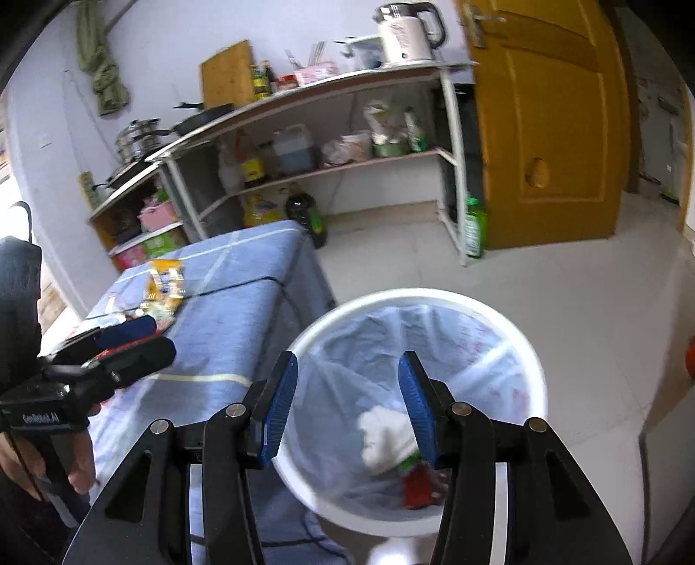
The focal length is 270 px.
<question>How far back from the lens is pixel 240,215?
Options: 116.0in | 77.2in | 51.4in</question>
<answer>51.4in</answer>
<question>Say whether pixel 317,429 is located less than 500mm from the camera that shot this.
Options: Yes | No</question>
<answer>Yes</answer>
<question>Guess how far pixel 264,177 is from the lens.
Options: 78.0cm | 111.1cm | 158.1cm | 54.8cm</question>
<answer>111.1cm</answer>
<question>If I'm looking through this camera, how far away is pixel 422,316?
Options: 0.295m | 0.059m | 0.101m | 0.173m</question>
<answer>0.295m</answer>
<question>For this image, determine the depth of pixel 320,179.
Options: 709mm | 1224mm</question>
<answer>1224mm</answer>
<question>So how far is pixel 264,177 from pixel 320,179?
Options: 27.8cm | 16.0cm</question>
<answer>27.8cm</answer>
